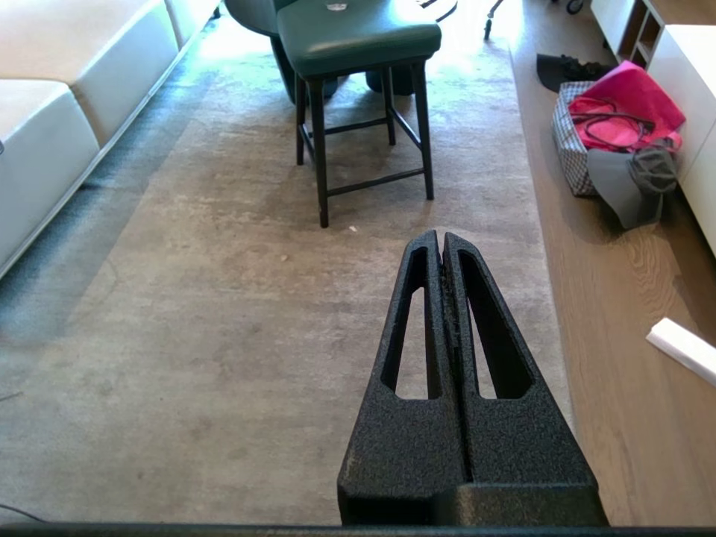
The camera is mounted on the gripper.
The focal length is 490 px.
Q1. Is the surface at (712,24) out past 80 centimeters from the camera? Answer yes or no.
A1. Yes.

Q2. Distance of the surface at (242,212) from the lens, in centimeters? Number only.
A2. 175.4

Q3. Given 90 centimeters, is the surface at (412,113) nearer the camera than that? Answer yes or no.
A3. No.

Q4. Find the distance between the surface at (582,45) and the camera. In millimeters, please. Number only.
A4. 2480

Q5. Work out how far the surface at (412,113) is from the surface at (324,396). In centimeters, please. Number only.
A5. 137.5

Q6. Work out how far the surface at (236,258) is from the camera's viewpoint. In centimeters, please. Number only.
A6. 161.1

